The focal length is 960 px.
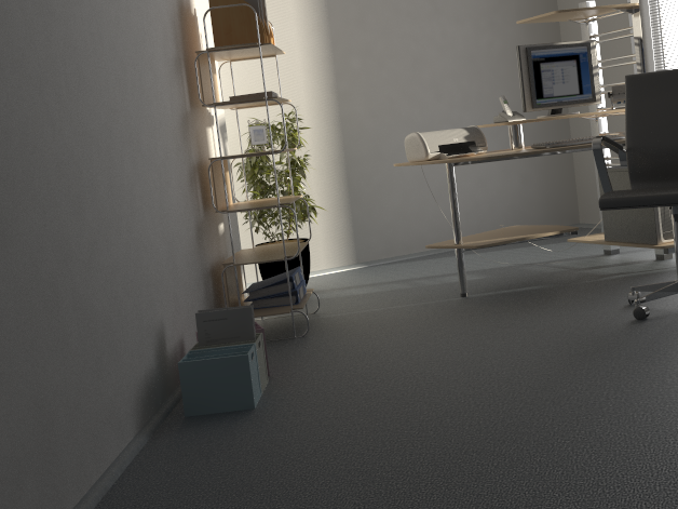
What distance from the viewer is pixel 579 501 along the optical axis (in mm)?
2235

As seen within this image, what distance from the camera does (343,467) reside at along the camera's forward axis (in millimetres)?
2697

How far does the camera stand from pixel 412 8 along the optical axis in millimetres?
6734

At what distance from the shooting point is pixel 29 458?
2346 millimetres

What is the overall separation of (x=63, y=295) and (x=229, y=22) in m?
2.27

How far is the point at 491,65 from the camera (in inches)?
277

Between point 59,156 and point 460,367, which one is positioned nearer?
point 59,156

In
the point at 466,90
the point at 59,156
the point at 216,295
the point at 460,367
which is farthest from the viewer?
the point at 466,90

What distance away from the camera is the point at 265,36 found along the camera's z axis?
466 cm

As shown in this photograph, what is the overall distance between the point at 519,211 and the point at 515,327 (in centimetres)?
318

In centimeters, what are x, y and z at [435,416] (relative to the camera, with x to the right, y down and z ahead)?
(31, 51, 304)

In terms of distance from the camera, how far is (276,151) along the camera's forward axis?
176 inches

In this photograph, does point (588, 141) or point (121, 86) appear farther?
point (588, 141)

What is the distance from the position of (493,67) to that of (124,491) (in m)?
5.05

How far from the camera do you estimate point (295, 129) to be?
6442mm

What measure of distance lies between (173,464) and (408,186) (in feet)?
13.6

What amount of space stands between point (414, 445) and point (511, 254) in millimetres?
3764

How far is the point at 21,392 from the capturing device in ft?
7.65

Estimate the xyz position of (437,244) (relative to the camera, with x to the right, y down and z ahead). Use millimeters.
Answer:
(530, -52, 5113)

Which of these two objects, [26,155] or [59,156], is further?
[59,156]

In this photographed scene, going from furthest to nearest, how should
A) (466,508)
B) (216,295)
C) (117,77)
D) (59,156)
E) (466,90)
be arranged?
(466,90), (216,295), (117,77), (59,156), (466,508)

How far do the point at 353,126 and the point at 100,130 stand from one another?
362cm

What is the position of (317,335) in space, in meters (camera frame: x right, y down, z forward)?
(-0.10, 0.38, 4.54)
